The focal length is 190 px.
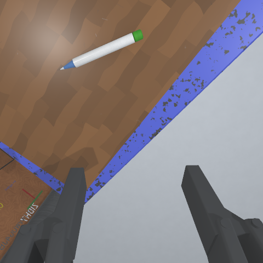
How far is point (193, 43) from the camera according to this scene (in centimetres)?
18.8

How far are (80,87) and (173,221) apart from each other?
4.638ft

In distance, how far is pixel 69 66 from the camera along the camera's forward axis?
7.52 inches

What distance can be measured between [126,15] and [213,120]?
1097 mm

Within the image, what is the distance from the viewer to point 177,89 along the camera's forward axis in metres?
0.202

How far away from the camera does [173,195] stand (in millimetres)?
1325

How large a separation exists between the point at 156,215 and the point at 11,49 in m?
1.403

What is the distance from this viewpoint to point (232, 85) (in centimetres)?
110.3

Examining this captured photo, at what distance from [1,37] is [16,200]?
504mm

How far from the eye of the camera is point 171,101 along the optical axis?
8.11 inches

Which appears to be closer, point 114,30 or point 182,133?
point 114,30

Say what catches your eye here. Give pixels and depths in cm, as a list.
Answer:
- pen (105,49): 18.4 cm

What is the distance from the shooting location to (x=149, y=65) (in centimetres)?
19.5

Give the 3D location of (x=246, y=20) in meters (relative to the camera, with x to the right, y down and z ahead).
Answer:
(0.106, -0.103, 0.182)

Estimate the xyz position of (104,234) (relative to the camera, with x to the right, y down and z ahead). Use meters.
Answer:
(-0.202, 0.783, 1.450)

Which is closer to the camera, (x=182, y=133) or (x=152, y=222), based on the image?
(x=182, y=133)

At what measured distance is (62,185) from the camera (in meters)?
0.242
